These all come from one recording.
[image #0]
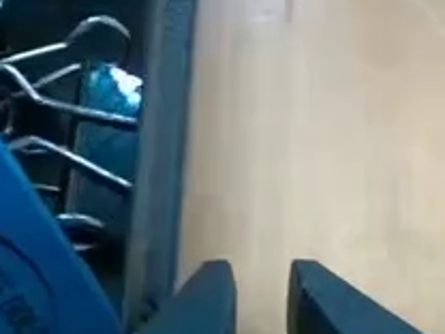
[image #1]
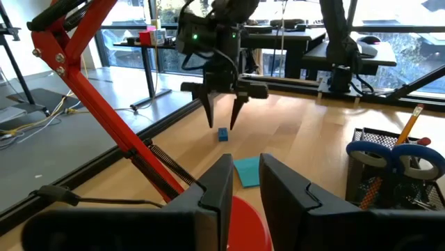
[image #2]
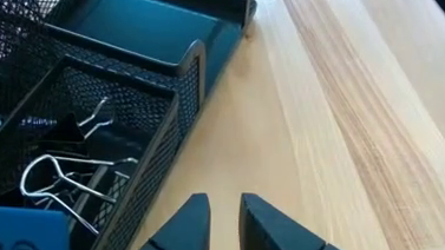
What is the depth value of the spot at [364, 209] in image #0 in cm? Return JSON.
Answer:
{"value_cm": 13.2}
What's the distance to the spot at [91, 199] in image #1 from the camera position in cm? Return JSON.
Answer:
{"value_cm": 33.4}
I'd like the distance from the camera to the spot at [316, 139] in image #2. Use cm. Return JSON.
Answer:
{"value_cm": 18.6}
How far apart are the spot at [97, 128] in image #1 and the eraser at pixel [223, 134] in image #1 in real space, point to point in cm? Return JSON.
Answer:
{"value_cm": 252.8}
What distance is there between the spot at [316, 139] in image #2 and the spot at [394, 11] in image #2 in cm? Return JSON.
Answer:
{"value_cm": 11.3}
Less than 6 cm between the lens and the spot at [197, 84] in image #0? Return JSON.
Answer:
{"value": false}
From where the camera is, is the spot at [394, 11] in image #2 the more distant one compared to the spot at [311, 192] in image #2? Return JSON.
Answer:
{"value": true}
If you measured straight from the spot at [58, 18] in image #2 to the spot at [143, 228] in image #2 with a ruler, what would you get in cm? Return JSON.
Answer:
{"value_cm": 14.0}
